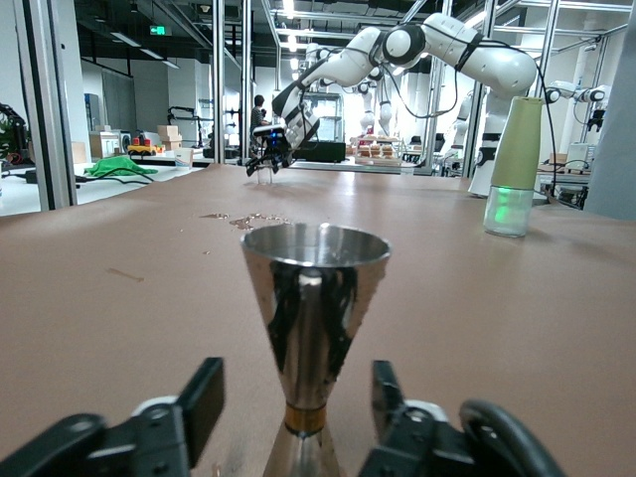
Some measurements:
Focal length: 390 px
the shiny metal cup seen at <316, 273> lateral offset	0.01 metres right
